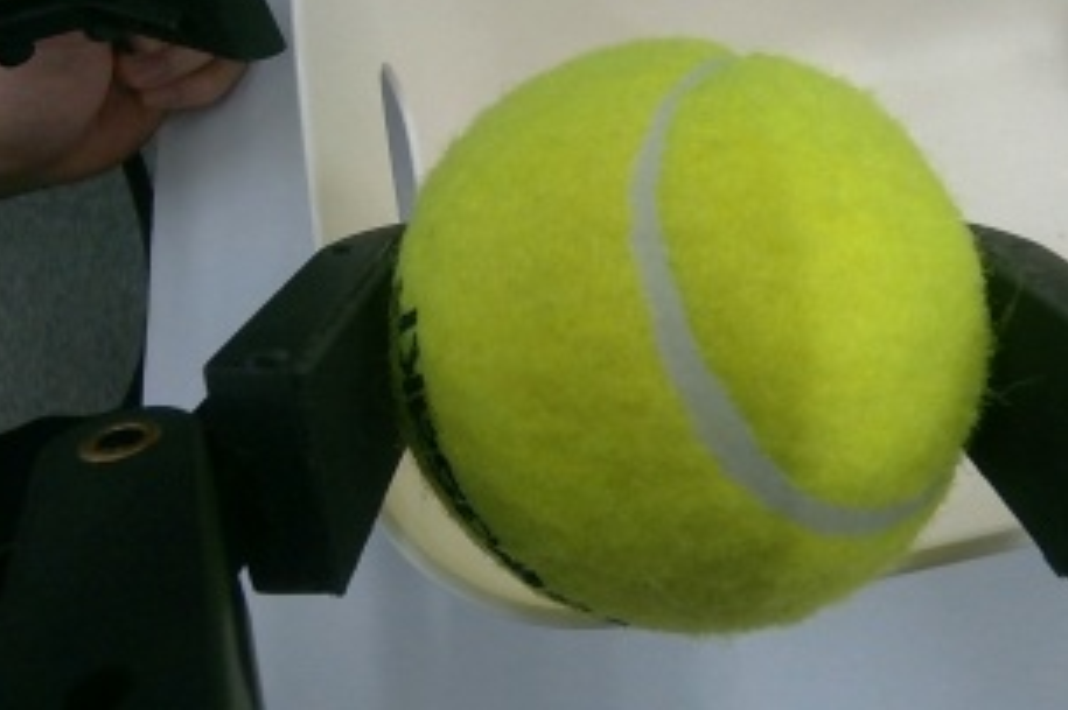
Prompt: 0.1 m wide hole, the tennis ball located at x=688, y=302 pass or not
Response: Yes

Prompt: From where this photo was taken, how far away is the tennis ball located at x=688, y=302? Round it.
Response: Around 7 cm

